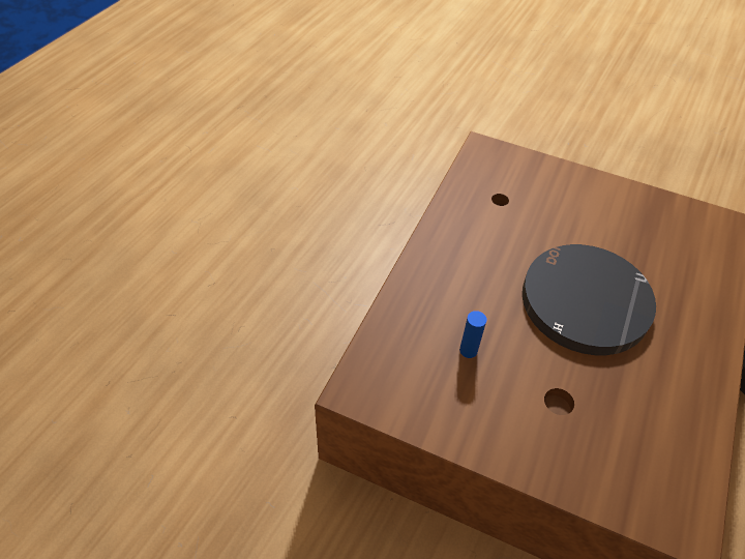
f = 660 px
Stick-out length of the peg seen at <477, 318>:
0.022 metres
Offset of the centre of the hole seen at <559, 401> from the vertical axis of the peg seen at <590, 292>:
0.052 metres
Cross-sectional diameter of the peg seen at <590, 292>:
0.055 metres
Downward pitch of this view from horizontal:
51°
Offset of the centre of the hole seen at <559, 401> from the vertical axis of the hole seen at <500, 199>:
0.110 metres
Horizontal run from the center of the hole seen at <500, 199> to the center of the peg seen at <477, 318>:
0.090 metres
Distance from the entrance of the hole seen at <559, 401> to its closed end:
0.006 metres
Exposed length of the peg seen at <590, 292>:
0.006 metres
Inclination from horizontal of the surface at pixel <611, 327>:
0°
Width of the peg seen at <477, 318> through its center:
0.007 metres
